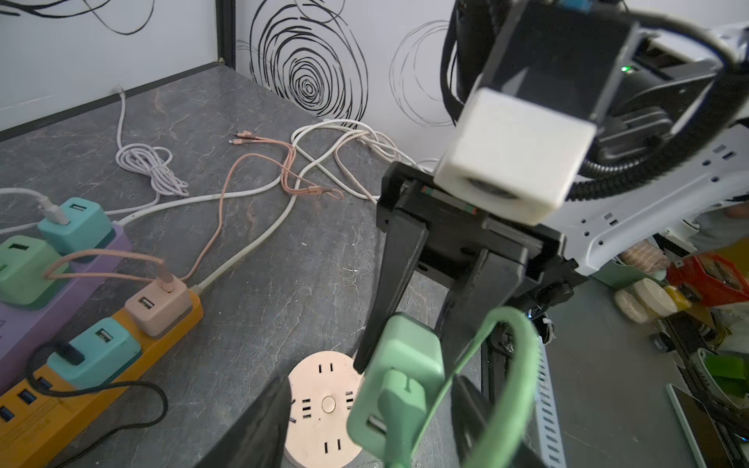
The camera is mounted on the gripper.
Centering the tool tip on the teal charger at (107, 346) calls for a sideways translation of 19.7 cm left.
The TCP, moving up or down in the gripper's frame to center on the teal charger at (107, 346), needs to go 6.9 cm down.
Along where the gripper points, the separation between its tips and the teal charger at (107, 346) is 8.2 cm.
